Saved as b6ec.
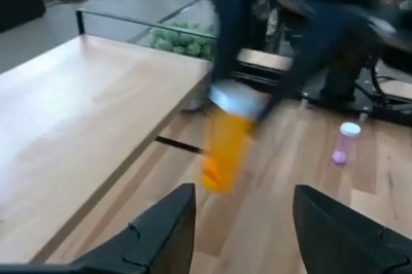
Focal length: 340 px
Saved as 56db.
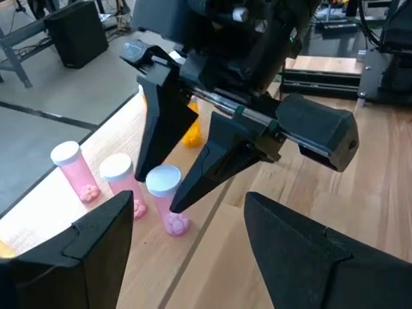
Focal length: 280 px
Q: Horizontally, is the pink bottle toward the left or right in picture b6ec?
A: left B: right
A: B
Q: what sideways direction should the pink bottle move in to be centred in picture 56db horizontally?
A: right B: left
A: A
